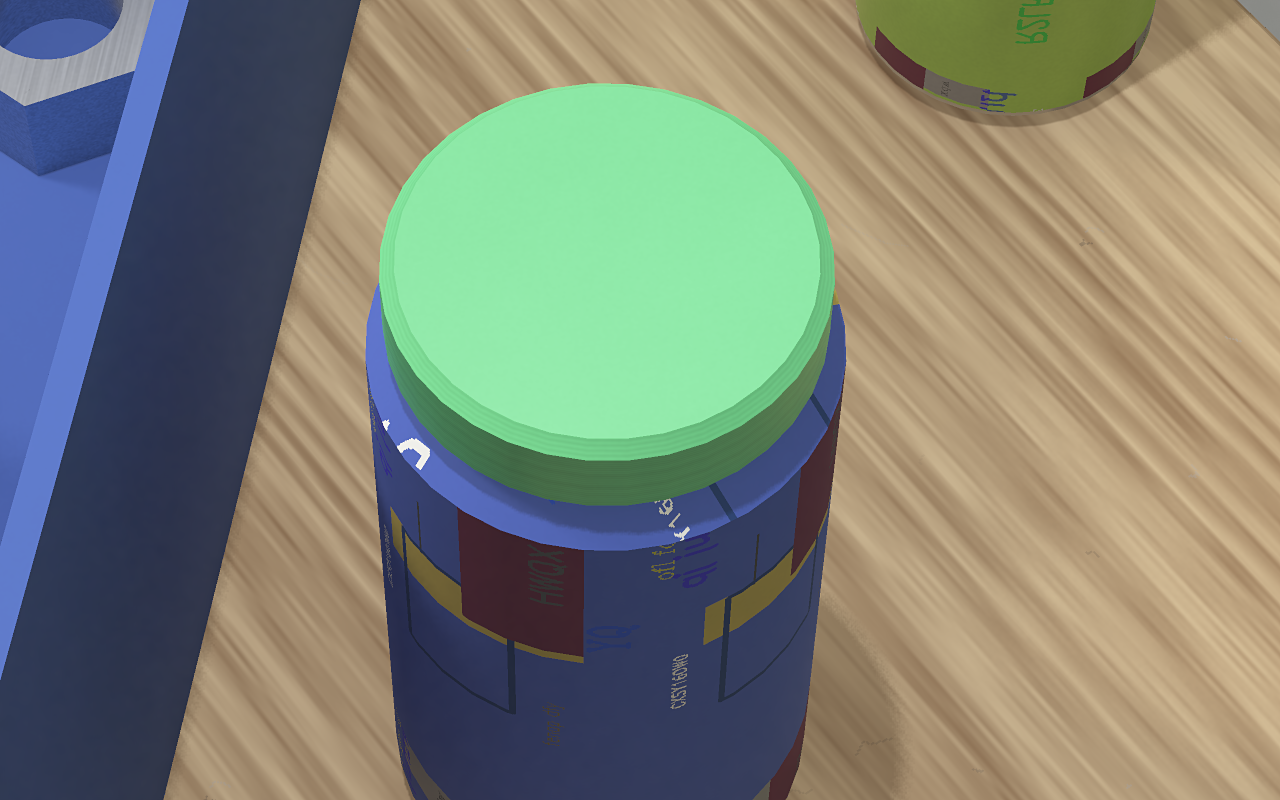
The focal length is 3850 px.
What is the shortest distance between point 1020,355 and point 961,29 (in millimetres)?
56

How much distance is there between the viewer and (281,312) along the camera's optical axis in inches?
25.51

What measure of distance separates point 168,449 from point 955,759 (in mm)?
135

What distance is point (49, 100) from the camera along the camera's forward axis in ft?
2.116

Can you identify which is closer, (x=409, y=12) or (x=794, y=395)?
(x=794, y=395)

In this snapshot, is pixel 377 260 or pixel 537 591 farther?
pixel 377 260

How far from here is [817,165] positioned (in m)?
0.668

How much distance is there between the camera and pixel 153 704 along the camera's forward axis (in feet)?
1.909

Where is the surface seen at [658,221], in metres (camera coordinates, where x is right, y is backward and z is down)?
(0.002, -0.498, -0.023)

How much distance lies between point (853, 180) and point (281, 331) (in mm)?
102

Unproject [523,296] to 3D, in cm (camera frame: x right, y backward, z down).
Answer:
(-1.5, -49.2, -1.3)

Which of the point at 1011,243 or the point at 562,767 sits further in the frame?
the point at 1011,243

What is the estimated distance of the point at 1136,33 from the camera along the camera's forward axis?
667mm

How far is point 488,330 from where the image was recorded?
0.489 m

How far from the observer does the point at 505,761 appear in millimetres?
552

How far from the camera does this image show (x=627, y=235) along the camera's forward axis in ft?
1.631

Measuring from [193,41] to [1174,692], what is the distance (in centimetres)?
19.1
